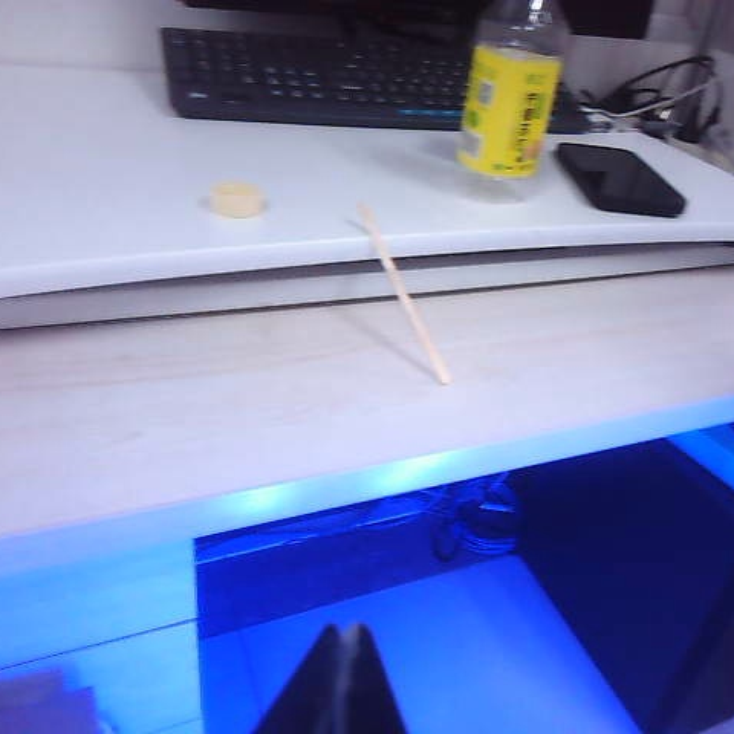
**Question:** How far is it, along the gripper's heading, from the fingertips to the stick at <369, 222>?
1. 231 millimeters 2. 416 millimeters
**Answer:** 2

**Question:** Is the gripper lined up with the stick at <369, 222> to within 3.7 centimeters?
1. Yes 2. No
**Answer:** 2

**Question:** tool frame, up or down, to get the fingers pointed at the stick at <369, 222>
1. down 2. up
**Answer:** 1

